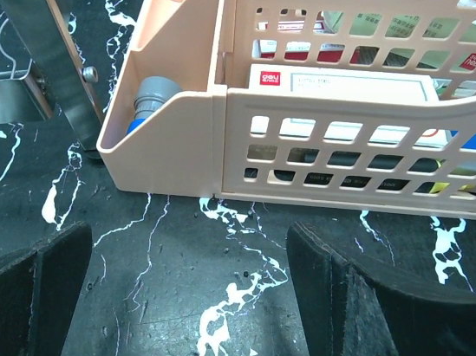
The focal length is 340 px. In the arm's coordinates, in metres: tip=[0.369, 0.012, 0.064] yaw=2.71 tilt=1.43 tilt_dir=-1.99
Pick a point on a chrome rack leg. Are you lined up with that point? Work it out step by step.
Chrome rack leg: at (27, 0)
Going straight down, the gripper lands at: (195, 266)
Offset right in the image ≈ -0.065 m
Offset up in the image ≈ 0.077 m
Image right, in the arm's axes = (cos(yaw), sin(yaw)) = (cos(2.71), sin(2.71)) = (-0.908, 0.418)
Image up, in the arm's axes = (-sin(yaw), cos(yaw)) = (-0.418, -0.908)
Move = offset right × image right + offset up × image up = -0.065 × (-0.908, 0.418) + 0.077 × (-0.418, -0.908) = (0.027, -0.097) m
Target = tip + move = (0.369, 0.012) + (0.027, -0.097) = (0.396, -0.085) m
Length of the move = √(0.027² + (-0.097)²) = 0.101 m
Lined up (within 0.02 m)? 0.101 ≥ 0.02, so no
